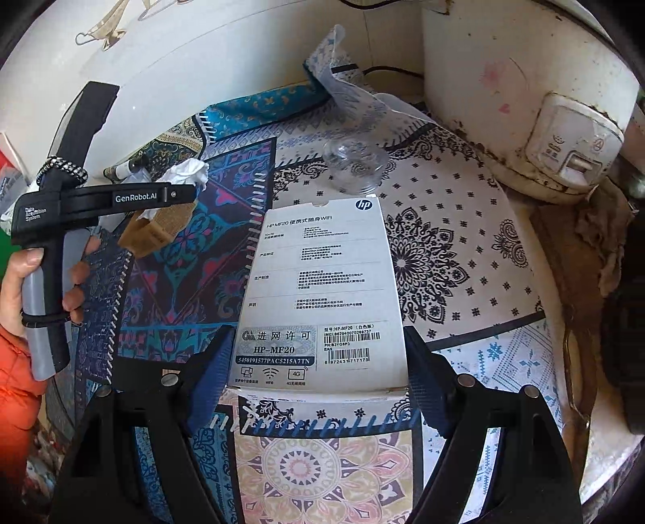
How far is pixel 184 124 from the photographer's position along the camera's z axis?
0.304 metres

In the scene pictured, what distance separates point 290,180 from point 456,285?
18.8cm

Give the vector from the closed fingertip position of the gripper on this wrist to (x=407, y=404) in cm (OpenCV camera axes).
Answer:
(6.0, 5.5, 0.9)

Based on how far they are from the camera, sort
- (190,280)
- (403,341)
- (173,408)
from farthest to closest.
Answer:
(190,280), (403,341), (173,408)

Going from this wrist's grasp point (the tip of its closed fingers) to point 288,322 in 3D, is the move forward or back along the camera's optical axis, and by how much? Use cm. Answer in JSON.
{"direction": "back", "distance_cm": 2.3}

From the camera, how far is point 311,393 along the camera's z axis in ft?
0.283

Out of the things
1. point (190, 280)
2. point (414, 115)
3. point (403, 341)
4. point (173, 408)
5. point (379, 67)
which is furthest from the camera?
point (379, 67)

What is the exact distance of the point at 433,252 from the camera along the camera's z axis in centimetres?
18.0

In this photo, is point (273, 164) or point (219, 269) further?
point (273, 164)

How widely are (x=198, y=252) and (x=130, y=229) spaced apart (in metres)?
0.095

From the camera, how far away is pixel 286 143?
11.10 inches

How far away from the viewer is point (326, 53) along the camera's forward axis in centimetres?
16.2

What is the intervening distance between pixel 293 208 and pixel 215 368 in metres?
0.106

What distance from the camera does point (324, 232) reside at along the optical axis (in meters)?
0.135

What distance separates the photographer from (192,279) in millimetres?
222

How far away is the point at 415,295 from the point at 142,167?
432mm

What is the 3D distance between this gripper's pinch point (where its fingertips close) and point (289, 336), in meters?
0.031

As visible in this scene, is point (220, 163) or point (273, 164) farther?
point (220, 163)

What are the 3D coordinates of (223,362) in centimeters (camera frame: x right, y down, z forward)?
(-3.8, 4.0, 9.2)

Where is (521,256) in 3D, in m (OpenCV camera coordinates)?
(0.176, -0.008, 0.158)

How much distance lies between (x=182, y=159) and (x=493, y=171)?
1.387 ft

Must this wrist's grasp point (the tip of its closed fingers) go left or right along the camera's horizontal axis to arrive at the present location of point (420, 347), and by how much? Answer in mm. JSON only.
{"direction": "right", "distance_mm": 41}

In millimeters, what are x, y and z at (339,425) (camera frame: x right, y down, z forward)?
(16, 106, 142)

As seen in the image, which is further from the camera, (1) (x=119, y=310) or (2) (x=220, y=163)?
(2) (x=220, y=163)

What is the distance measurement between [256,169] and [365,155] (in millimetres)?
134

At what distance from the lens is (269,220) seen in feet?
0.497

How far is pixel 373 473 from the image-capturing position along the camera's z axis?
120mm
